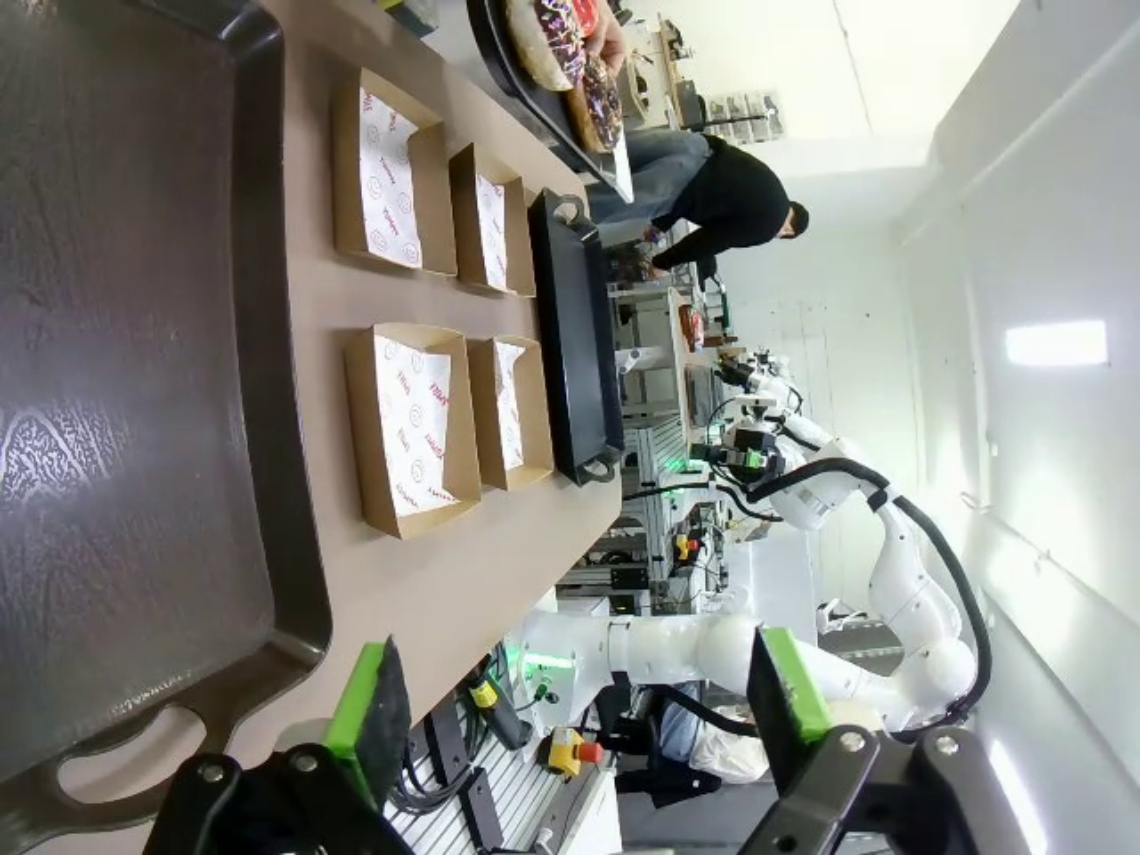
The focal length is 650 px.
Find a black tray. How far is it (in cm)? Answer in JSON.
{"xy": [576, 449], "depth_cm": 86.3}
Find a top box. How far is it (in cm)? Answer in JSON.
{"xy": [394, 244], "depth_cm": 47.9}
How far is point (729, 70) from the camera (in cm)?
433.6
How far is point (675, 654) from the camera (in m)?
0.955
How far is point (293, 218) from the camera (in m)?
0.368
